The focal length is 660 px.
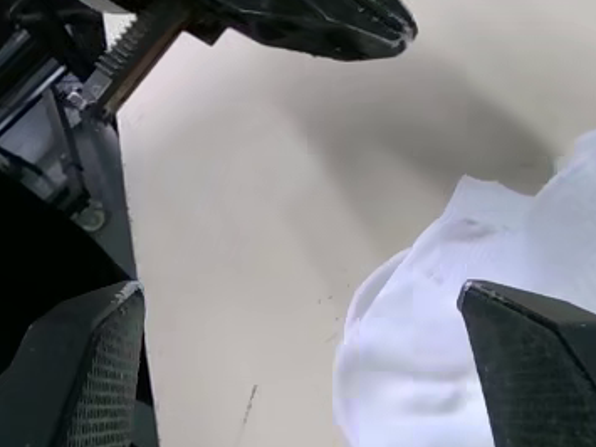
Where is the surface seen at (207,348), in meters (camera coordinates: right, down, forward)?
(-0.037, 0.051, 0.264)

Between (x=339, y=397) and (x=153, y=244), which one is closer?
(x=339, y=397)

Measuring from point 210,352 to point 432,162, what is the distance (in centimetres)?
11.3

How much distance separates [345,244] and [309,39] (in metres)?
0.101

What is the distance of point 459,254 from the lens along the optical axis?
218mm

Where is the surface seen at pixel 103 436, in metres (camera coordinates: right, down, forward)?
(-0.022, 0.024, 0.074)

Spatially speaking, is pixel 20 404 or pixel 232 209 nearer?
pixel 20 404

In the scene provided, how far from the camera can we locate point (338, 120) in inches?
11.74

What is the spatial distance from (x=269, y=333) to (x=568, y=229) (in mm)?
111

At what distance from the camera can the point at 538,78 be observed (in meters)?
0.246

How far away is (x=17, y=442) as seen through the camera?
59 millimetres

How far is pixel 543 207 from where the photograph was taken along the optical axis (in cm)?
21.3

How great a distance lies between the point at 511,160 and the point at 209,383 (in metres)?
0.138

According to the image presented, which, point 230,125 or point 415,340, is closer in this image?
point 415,340

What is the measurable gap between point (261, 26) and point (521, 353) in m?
0.118

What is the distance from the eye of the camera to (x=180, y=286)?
29.5 centimetres

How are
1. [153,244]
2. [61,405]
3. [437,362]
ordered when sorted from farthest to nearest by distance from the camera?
[153,244]
[437,362]
[61,405]

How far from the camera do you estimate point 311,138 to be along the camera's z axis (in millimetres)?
301

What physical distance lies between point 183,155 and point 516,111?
0.590 ft

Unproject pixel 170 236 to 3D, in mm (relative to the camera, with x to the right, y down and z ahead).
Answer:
(-63, 6, 322)

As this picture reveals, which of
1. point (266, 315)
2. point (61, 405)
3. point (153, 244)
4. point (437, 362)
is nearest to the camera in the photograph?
point (61, 405)

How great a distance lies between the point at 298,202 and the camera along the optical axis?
0.283 metres

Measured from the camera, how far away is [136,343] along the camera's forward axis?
98 mm
